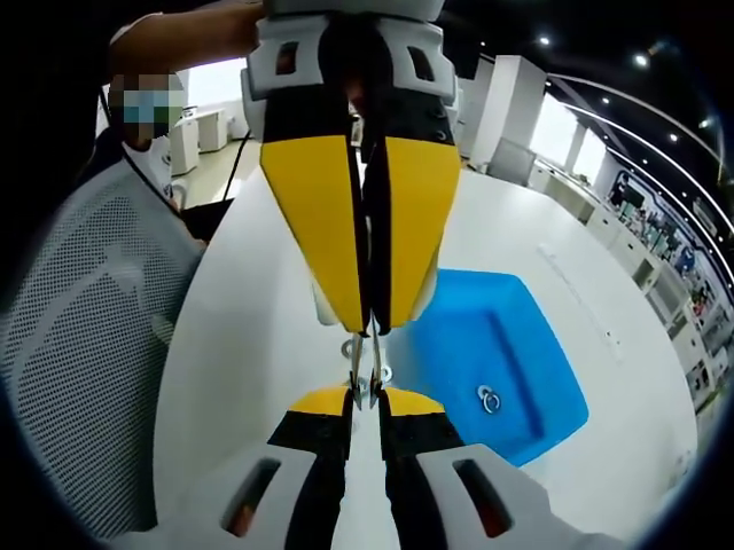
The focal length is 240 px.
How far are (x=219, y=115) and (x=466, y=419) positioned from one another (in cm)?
423.6

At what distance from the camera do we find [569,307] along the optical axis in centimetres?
28.6

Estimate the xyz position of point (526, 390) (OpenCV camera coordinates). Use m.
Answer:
(0.148, 0.103, 0.176)

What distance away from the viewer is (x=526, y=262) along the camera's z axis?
0.353 meters

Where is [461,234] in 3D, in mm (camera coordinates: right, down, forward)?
(152, -76, 376)

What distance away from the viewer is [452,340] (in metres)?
0.213

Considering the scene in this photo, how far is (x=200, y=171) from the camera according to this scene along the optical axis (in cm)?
226.3

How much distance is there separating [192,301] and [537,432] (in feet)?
1.142

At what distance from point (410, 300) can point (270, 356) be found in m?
0.159

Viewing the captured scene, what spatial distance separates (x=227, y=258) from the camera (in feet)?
0.817

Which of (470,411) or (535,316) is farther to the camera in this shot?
(535,316)

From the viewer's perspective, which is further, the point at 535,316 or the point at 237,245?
the point at 237,245

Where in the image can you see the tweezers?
(376,358)

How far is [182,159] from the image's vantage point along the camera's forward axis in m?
2.080

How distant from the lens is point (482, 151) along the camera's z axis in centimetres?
347.0

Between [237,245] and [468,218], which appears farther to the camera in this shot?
[468,218]

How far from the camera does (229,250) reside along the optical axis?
260 millimetres

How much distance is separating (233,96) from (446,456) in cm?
464.6
